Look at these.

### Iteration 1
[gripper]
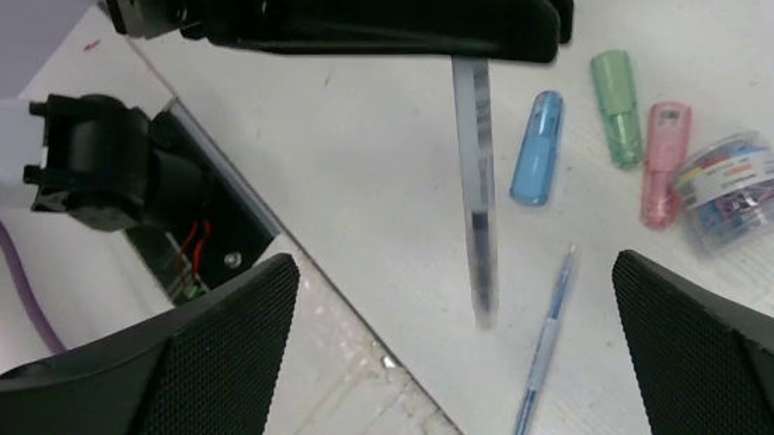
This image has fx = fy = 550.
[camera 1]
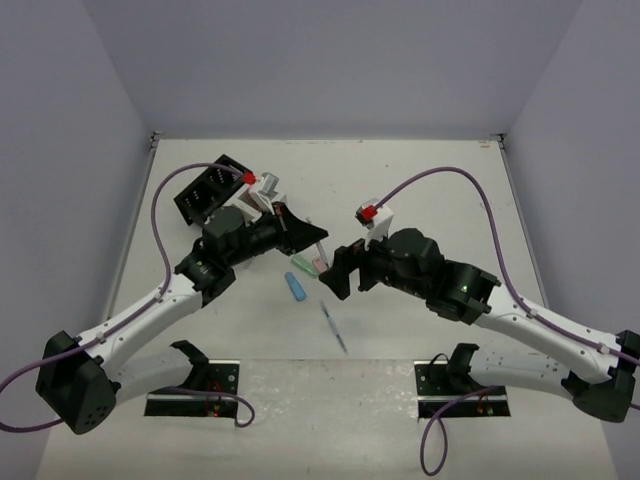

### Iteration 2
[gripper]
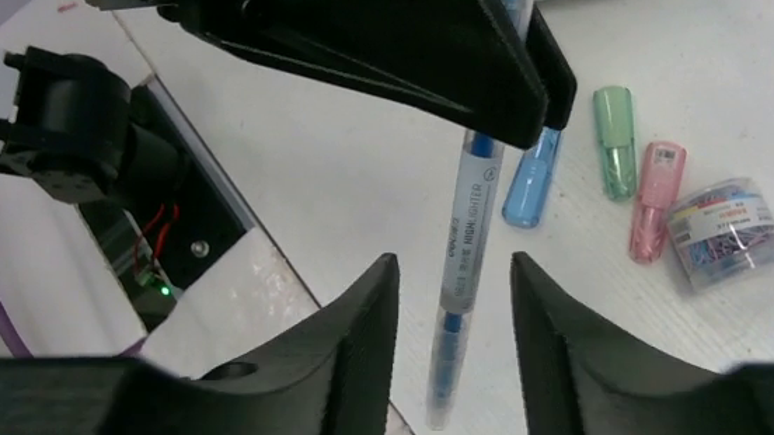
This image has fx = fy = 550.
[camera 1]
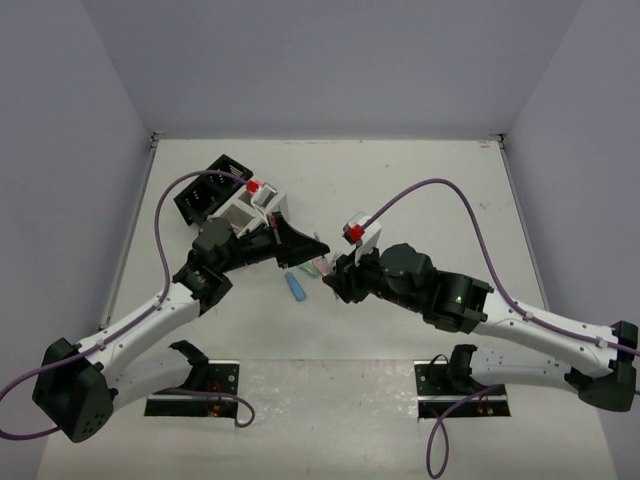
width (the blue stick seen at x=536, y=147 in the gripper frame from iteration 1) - 0.026 m
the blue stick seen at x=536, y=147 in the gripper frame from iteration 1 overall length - 0.087 m
